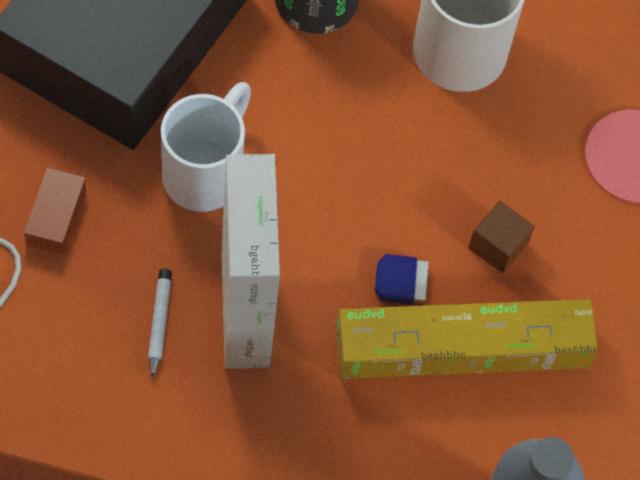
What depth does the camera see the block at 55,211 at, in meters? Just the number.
1.64

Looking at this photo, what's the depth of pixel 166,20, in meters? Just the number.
1.66

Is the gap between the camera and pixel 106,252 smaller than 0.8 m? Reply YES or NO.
NO.

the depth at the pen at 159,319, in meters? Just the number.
1.62

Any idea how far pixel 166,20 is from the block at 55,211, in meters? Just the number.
0.18

